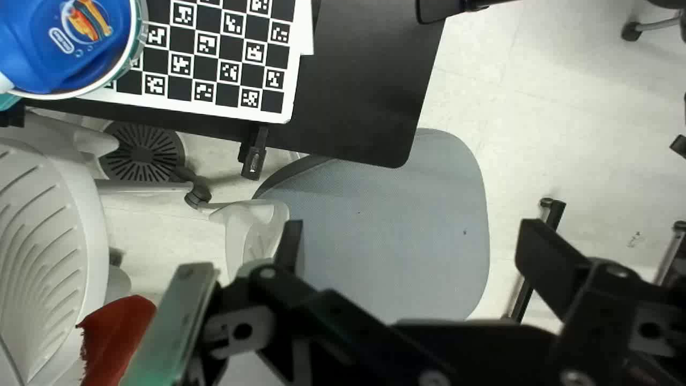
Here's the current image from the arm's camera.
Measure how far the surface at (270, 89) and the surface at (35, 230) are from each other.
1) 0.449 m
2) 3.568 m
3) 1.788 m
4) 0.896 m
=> 1)
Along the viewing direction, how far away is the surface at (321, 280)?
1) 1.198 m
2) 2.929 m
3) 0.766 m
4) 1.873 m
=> 3)
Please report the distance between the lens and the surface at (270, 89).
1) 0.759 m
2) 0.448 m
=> 2)
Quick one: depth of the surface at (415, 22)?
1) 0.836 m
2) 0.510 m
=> 2)
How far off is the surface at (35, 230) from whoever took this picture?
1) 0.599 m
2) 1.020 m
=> 1)
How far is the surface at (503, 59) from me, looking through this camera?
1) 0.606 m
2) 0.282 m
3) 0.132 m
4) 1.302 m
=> 4)
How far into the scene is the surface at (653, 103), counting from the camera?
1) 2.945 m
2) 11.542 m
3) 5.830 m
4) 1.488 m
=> 4)
